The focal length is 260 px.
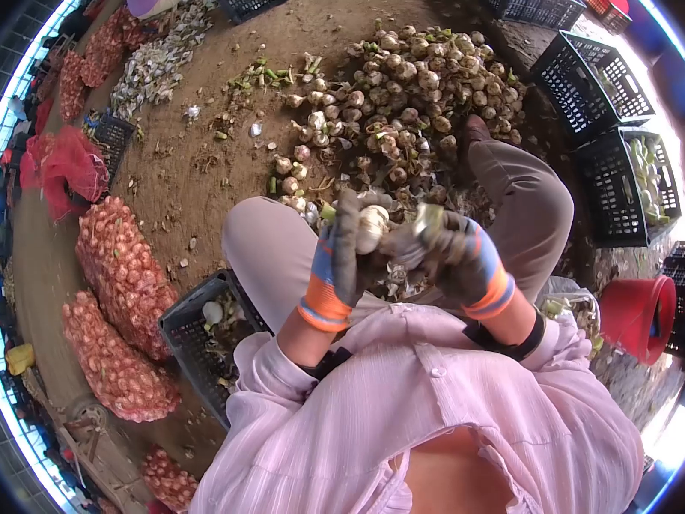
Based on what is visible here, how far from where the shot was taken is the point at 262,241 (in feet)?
1.306

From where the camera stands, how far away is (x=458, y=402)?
0.514ft

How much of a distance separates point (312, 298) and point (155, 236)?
0.911m

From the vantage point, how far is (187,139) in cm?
80.2

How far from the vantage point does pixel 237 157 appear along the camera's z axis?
77.9 cm

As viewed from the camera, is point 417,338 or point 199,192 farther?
point 199,192

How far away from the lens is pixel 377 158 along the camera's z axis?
71.3 centimetres

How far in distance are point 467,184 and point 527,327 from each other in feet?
1.763

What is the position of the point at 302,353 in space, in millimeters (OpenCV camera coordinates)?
(-44, 107, 274)

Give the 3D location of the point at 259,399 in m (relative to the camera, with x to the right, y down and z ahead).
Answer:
(-0.091, 0.158, 0.250)

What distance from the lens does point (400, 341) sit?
293mm

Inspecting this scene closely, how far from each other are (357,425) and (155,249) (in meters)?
1.013

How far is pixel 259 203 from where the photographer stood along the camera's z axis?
0.410 m

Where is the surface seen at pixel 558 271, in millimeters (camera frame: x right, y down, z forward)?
(682, 46, 621)

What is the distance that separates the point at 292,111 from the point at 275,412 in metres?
0.839

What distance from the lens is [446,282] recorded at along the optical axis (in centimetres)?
25.7

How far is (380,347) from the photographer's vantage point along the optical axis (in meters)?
0.287

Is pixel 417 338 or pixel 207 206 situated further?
pixel 207 206

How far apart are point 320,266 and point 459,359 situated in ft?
0.541

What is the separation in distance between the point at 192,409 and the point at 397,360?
1.032 meters
